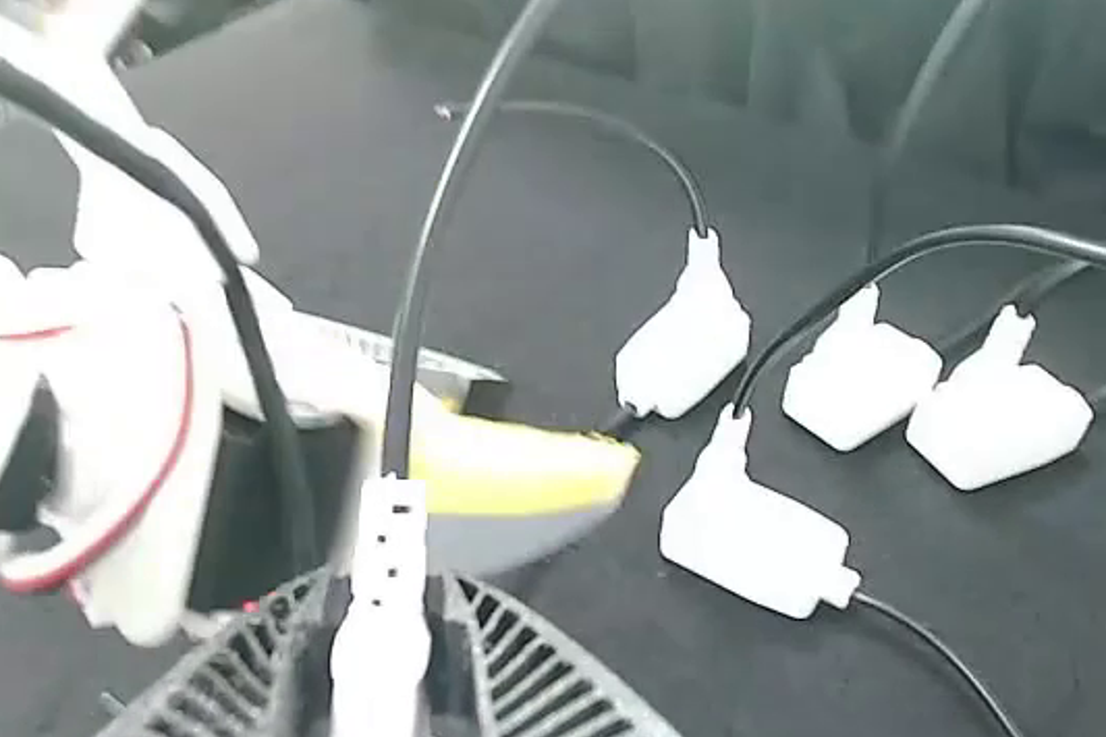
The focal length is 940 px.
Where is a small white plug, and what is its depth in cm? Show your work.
Location: (692, 343)
Endpoints: (657, 311), (739, 360)
Size in the image = √((739 - 657)² + (360 - 311)²) = 96 px
Physical size ≈ 3.4 cm
Distance from the camera = focal length × physical size / size in the image = 940 × 3.4 / 96 = 33.3 cm
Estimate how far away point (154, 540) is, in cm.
14.7
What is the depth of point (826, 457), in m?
0.30
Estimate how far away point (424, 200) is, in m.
0.43
